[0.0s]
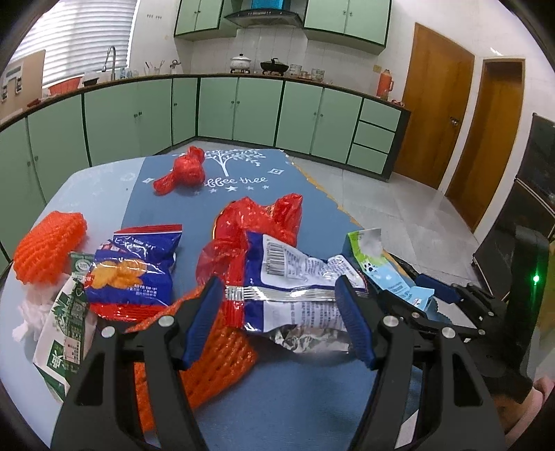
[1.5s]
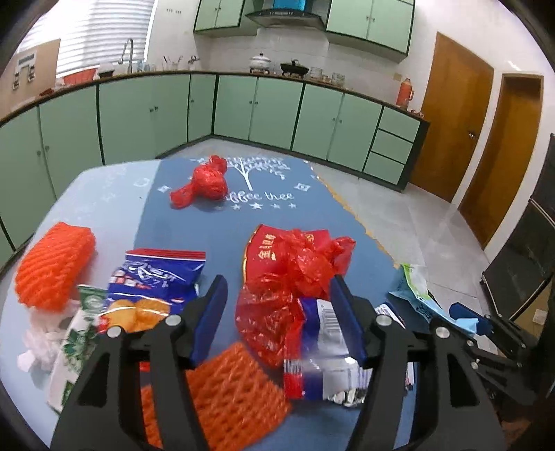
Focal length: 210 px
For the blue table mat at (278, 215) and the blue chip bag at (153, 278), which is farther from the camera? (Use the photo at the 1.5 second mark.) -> I think the blue table mat.
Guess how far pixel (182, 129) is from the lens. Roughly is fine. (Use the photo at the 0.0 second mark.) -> Depth: 1.9 metres.
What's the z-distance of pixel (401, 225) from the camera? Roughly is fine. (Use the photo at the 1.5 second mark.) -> That's 1.4 metres.
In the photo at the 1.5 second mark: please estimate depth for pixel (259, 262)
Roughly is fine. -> 0.2 metres or so.
